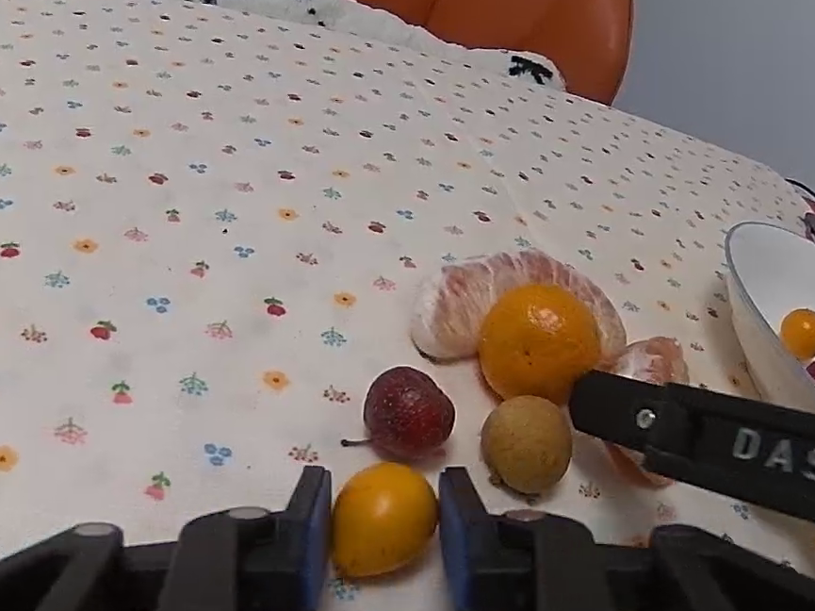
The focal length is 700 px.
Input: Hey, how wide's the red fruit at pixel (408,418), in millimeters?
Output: 24 mm
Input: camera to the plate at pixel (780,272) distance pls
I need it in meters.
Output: 0.336 m
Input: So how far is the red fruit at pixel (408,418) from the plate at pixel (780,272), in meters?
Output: 0.264 m
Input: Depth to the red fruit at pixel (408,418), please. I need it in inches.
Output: 7.0 in
